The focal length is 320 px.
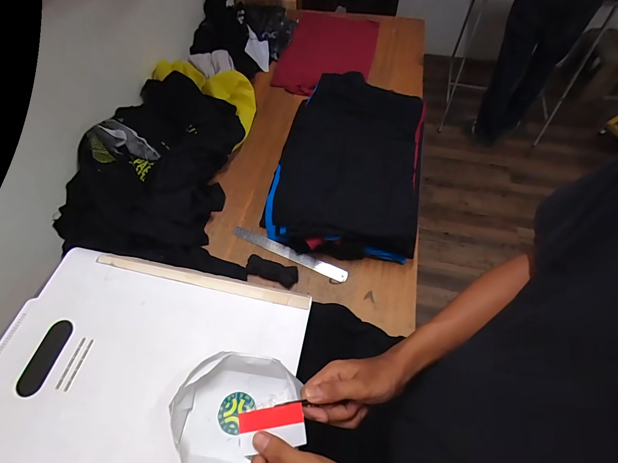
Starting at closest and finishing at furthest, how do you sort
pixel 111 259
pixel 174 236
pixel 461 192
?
1. pixel 111 259
2. pixel 174 236
3. pixel 461 192

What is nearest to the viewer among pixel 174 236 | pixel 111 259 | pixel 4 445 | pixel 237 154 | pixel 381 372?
pixel 381 372

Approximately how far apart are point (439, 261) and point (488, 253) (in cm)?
26.9

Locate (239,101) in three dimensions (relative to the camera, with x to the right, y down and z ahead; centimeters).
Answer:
(-22.7, -42.7, 104.0)

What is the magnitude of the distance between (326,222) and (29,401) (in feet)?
1.964

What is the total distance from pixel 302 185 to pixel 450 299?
3.789 ft

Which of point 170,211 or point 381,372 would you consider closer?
point 381,372

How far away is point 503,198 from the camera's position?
1.886 meters

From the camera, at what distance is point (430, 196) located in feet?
6.034

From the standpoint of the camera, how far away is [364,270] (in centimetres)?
79.6

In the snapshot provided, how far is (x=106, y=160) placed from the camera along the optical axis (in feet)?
2.665

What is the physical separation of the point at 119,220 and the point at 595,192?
0.859 m

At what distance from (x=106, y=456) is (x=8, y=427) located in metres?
0.167

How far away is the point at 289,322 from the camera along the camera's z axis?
1.868 ft

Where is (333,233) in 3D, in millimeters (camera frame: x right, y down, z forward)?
(56, 4, 717)

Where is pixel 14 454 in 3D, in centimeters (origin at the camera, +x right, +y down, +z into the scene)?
(-43.5, 32.8, 46.8)

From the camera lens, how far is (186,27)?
1.260 m

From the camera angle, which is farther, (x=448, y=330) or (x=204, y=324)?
(x=204, y=324)

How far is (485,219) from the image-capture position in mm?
1809

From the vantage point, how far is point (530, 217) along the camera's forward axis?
5.903 feet

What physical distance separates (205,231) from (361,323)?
471mm

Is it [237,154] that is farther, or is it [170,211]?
[237,154]

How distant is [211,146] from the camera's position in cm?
88.2
